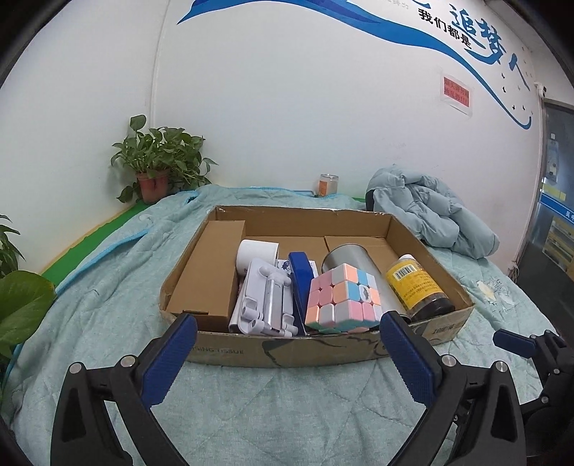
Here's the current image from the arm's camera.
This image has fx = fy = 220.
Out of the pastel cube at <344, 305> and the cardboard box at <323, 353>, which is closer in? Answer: The pastel cube
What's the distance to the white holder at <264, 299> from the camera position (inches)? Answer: ~9.6 in
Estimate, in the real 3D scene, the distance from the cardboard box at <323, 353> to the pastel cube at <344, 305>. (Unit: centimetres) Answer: ~8.2 cm
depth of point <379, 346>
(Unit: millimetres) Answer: ~238 mm
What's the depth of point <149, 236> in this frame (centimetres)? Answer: ~45.4 cm
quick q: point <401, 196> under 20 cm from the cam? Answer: Nope
